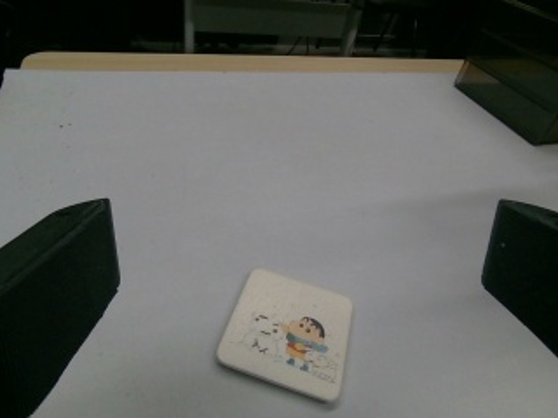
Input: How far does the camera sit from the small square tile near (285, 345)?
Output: The depth is 17.9 cm.
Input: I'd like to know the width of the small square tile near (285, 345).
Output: roughly 5.9 cm
